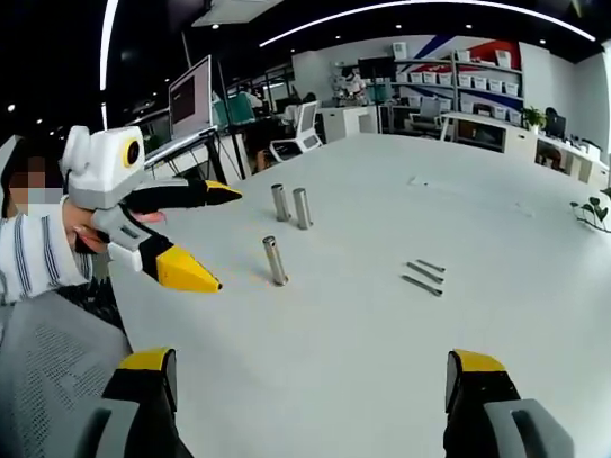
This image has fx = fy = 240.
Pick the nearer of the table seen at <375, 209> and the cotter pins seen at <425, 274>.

the cotter pins

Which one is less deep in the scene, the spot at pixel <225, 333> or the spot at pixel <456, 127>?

the spot at pixel <225, 333>

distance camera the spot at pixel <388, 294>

roughly 0.241 m

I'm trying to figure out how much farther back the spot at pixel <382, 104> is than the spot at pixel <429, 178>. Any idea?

roughly 3.171 m

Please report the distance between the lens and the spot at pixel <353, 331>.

roughly 0.209 m

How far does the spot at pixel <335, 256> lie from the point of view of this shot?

roughly 0.314 m

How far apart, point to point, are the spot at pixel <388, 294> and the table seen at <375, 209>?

roughly 0.200 m

